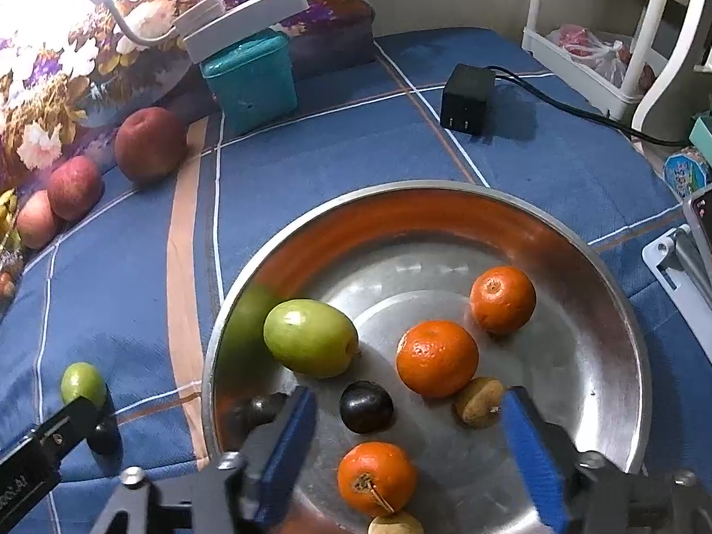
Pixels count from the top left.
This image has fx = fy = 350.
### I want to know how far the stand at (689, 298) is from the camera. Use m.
Close to 0.198 metres.

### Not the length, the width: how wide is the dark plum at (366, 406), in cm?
Close to 2.7 centimetres.

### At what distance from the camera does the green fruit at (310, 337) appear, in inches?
The depth is 6.2 inches.

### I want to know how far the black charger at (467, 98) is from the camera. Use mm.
238 millimetres.

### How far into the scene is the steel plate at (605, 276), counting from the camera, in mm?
It's 173 millimetres away.

